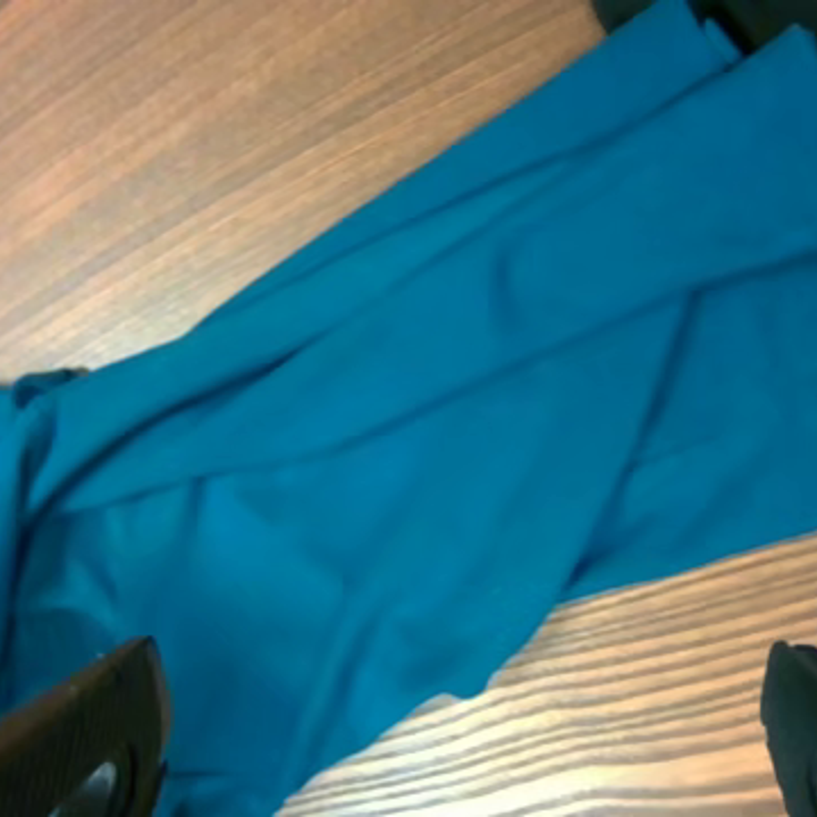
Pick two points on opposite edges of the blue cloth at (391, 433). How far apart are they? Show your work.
True size ≈ 24.8 cm
Endpoints: (302, 250), (503, 660)
Size in the image = √((503 - 302)² + (660 - 250)²) = 457 px
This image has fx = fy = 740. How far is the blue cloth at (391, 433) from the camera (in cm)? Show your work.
Depth = focal length × true size / size in the image = 740 × 24.8 / 457 = 40.2 cm
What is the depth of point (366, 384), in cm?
39.1
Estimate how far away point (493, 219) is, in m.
0.37
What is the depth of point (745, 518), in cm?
33.9
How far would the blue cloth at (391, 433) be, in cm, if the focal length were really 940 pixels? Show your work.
Depth = focal length × true size / size in the image = 940 × 24.8 / 457 = 51.0 cm
